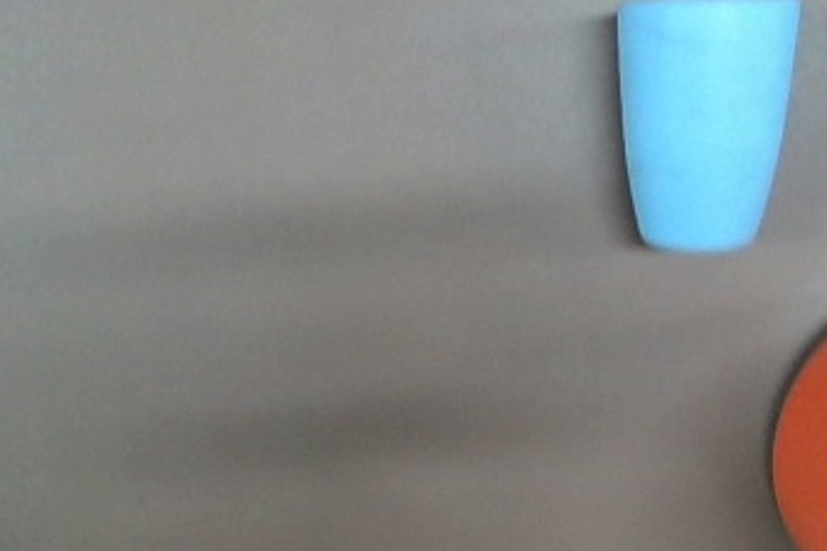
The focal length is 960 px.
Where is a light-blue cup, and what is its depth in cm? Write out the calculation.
Location: (707, 57)
Edges: (623, 122), (783, 122)
Size in pixels = 783 - 623 = 160 px
Actual size ~ 6.8 cm
Depth = focal length * actual size / size in pixels = 960 * 6.8 / 160 = 40.8 cm
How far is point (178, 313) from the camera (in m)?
0.501
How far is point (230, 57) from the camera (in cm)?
46.4
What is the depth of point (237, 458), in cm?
52.1
